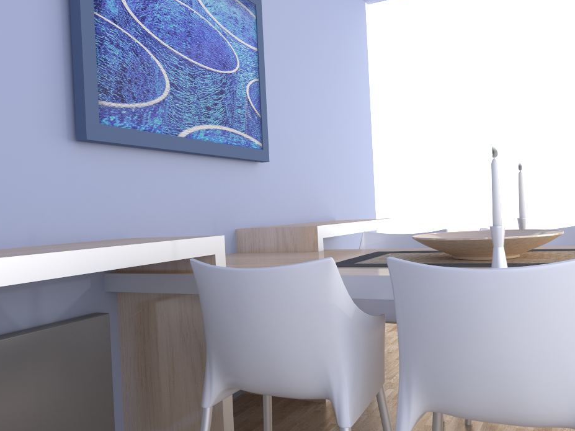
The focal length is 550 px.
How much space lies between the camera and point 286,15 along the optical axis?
3.42m

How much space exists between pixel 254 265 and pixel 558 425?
1.17 meters

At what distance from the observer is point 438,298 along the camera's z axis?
1.19 m

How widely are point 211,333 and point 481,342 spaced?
729mm

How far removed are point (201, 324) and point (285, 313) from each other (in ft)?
2.04

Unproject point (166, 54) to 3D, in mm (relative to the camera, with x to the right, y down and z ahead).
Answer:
(-502, -670, 2295)

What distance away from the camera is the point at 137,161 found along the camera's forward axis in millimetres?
2217

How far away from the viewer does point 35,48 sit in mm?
1823

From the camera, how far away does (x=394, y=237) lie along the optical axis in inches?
112

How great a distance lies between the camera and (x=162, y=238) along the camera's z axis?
6.30 feet

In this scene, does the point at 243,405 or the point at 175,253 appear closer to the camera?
the point at 175,253

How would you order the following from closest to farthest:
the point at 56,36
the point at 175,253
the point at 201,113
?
the point at 175,253 < the point at 56,36 < the point at 201,113

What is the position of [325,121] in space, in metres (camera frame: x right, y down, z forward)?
(0.27, -0.66, 3.88)

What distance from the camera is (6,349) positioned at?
161 centimetres

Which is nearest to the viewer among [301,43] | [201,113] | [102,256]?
[102,256]

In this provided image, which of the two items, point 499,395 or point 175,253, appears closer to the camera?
point 499,395

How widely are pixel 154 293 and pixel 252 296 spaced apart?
729 mm

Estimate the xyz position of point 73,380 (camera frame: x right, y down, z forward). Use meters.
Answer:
(-0.70, 0.54, 1.81)

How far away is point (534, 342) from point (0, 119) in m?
1.60

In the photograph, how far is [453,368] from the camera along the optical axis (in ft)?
3.95

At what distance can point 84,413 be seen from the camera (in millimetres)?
1836

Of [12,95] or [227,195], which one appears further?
[227,195]

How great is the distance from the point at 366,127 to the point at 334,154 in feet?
2.51
